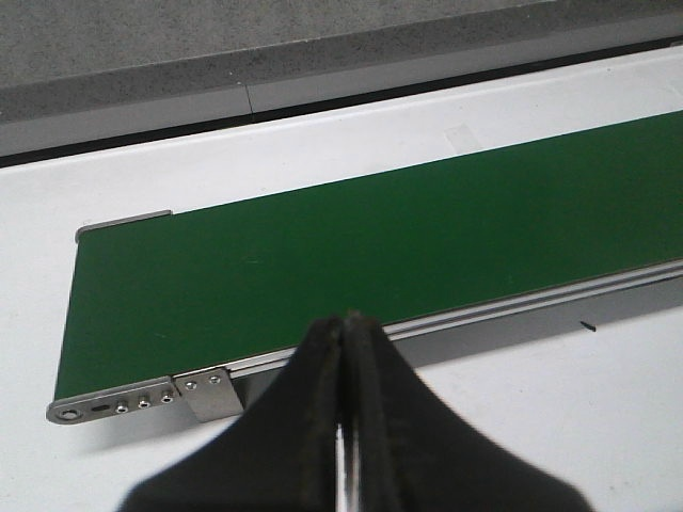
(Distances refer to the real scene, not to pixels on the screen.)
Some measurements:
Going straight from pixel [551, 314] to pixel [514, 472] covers 39.7 cm.
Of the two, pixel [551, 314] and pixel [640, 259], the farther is pixel [551, 314].
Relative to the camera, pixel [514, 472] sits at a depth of 6.4 cm.
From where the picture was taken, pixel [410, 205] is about 42.6 cm away.
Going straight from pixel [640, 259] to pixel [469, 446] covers 36.1 cm.
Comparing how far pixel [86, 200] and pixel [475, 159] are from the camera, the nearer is pixel [475, 159].
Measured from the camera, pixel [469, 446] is 7.0 cm away.
